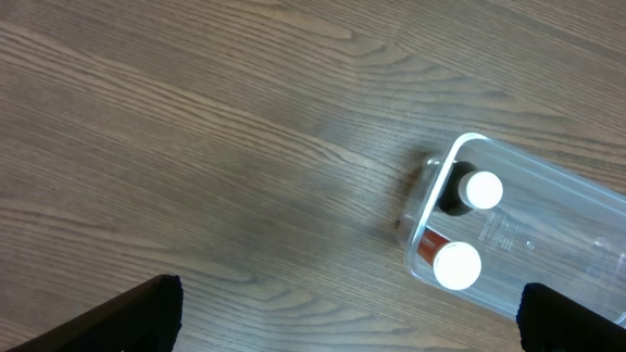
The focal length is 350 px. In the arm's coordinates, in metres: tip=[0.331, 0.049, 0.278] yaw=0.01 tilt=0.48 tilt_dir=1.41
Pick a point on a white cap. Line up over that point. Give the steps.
White cap: pixel (458, 258)
Spot straight below the gripper: (323, 206)
Gap right in the picture ≈ 0.091 m
Gap up in the picture ≈ -0.024 m
Picture right, in the arm's axes = (cos(yaw), sin(yaw)) = (cos(0.01), sin(0.01)) = (1.000, 0.010)
Picture up, in the arm's axes = (-sin(yaw), cos(yaw)) = (-0.010, 1.000)
Move = gap right × picture right + gap up × picture up = 0.091 × (1.000, 0.010) + (-0.024) × (-0.010, 1.000) = (0.091, -0.023) m
New position = tip + move = (0.331, 0.049) + (0.091, -0.023) = (0.422, 0.026) m
Length of the move = √(0.091² + (-0.023)²) = 0.094 m
Lined up to begin with (within 0.02 m)? 0.094 ≥ 0.02, so no
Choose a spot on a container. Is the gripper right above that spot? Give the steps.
Container: pixel (513, 230)
Spot straight below the gripper: (323, 206)
Gap right in the picture ≈ 0.214 m
Gap up in the picture ≈ -0.026 m
Picture right, in the arm's axes = (cos(yaw), sin(yaw)) = (cos(0.01), sin(0.01)) = (1.000, 0.010)
Picture up, in the arm's axes = (-sin(yaw), cos(yaw)) = (-0.010, 1.000)
Move = gap right × picture right + gap up × picture up = 0.214 × (1.000, 0.010) + (-0.026) × (-0.010, 1.000) = (0.214, -0.024) m
New position = tip + move = (0.331, 0.049) + (0.214, -0.024) = (0.545, 0.025) m
Length of the move = √(0.214² + (-0.024)²) = 0.215 m
Lined up (within 0.02 m)? 0.215 ≥ 0.02, so no
